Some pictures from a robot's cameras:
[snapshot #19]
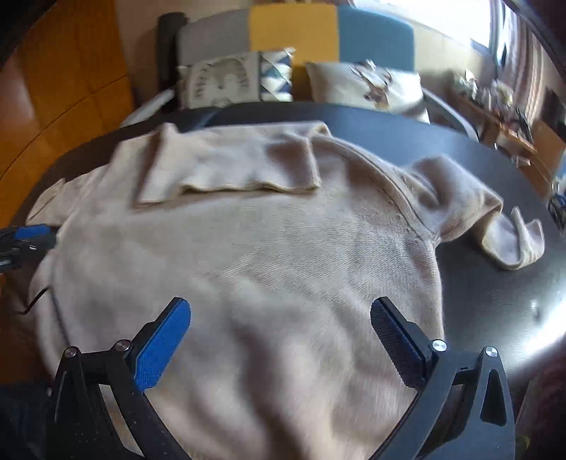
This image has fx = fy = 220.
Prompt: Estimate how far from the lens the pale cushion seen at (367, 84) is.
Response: 0.644 m.

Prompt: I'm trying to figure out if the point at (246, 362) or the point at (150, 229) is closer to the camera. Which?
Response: The point at (246, 362) is nearer.

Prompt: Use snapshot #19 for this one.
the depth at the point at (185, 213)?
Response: It's 0.194 m away.

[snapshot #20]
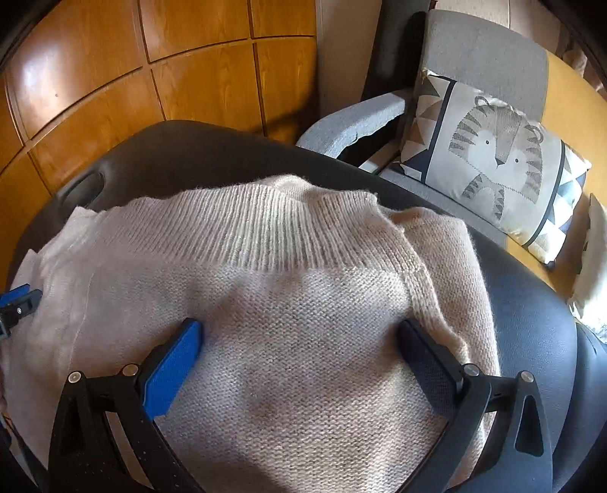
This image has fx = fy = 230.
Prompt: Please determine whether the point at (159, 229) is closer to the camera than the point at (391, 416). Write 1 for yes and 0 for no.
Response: 0

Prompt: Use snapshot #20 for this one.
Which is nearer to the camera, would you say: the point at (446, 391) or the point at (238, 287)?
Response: The point at (446, 391) is nearer the lens.

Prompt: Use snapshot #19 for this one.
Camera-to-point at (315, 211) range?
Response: Its depth is about 0.185 m.

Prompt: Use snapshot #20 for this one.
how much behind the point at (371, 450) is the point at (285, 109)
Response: About 0.786 m.

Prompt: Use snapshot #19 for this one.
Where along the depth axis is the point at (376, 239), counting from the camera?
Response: The depth is 0.165 m.

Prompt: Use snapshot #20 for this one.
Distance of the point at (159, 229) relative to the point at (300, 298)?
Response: 0.118 m

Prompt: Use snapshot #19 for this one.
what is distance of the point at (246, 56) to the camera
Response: It's 0.677 m away.

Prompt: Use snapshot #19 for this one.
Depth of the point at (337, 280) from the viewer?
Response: Close to 0.146 m.

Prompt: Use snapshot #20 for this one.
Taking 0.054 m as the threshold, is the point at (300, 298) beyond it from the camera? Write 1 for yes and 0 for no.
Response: 1

